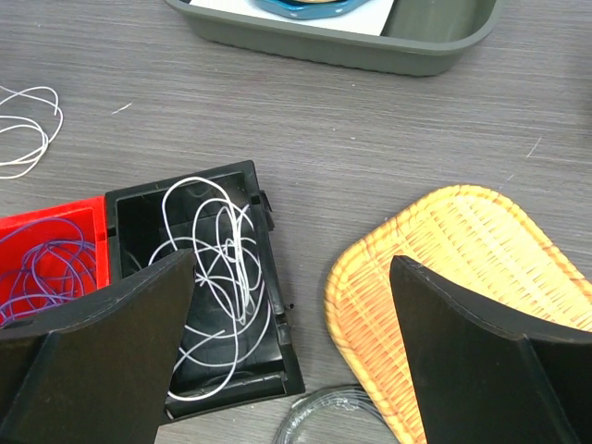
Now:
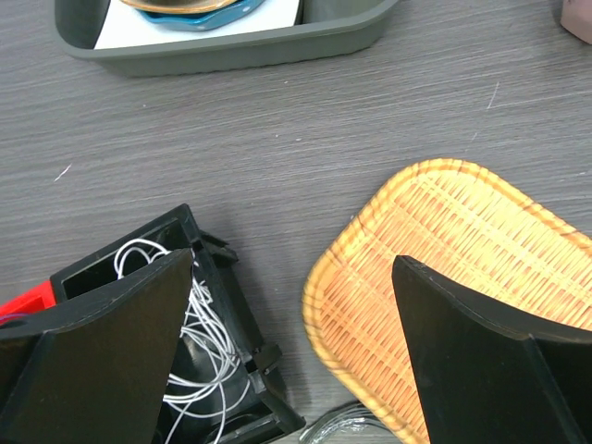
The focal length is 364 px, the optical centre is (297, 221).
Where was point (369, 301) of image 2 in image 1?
[387, 295]
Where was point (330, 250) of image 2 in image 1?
[364, 240]
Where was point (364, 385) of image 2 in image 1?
[367, 369]
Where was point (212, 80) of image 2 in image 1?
[285, 65]
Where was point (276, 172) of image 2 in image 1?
[325, 161]
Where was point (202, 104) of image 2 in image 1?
[270, 83]
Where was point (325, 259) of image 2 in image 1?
[357, 247]
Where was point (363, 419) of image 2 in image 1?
[356, 401]
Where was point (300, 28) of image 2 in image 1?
[385, 39]
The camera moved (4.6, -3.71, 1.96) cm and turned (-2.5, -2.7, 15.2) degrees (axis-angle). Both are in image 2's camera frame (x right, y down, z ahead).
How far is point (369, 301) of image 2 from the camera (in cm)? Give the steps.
In image 1: (387, 295)
Lens distortion: small
Corrected for the turn = (387, 295) rotated by (2.5, 2.7, -15.2) degrees = (419, 251)
Shift in x = 419 - 369 = 50 px
Pixels from centre = 419 - 297 = 122 px
Depth = (focal length · move right - pixels from centre · move ahead) / shift = (364 · 4.6 - 122 · 1.96) / 50 = (1674.4 - 239.12) / 50 = 1435.28 / 50 = 28.7 cm
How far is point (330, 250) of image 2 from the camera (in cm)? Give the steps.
In image 1: (364, 240)
Lens distortion: small
Corrected for the turn = (364, 240) rotated by (2.5, 2.7, -15.2) degrees = (382, 204)
Shift in x = 382 - 330 = 52 px
Pixels from centre = 382 - 297 = 85 px
Depth = (focal length · move right - pixels from centre · move ahead) / shift = (364 · 4.6 - 85 · 1.96) / 52 = (1674.4 - 166.6) / 52 = 1507.8 / 52 = 29.0 cm
